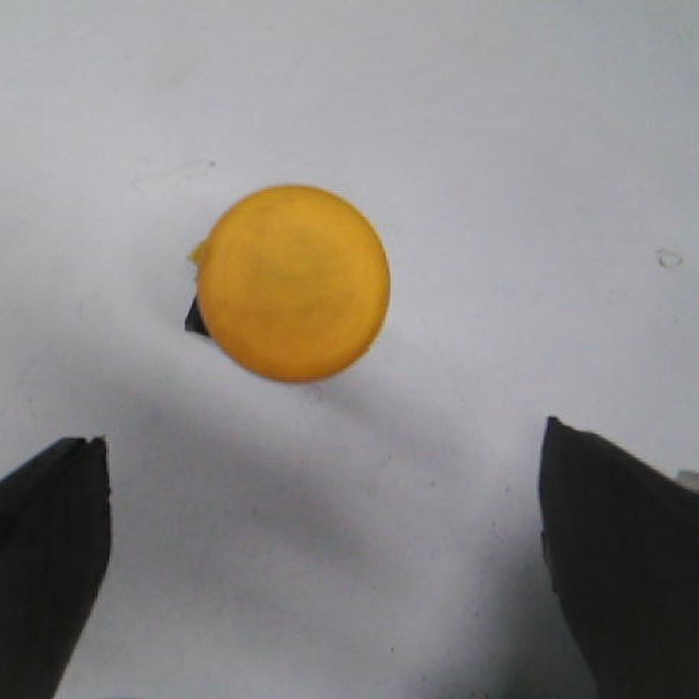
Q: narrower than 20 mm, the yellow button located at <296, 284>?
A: No
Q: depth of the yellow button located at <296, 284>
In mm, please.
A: 140
